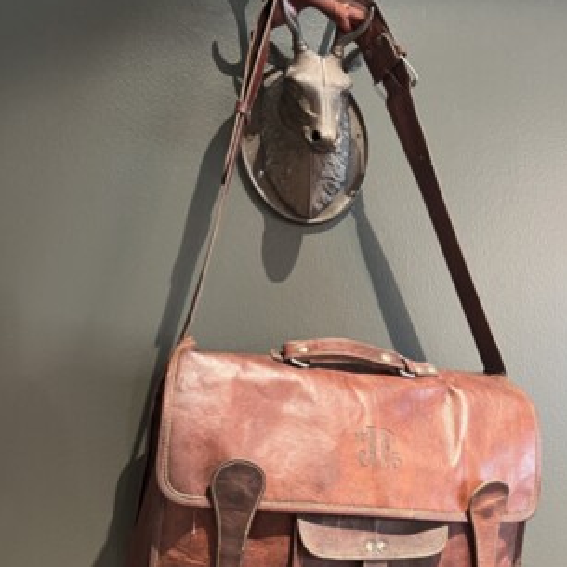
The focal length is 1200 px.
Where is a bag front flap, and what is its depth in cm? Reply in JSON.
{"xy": [344, 435], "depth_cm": 119.9}
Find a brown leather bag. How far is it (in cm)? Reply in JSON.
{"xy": [333, 471], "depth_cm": 118.2}
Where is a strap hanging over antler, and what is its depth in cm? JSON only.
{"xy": [398, 110], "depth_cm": 135.5}
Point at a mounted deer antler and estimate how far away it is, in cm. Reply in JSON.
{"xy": [307, 116], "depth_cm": 130.0}
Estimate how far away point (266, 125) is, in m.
1.353
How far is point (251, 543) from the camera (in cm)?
115.7
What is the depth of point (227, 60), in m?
1.352
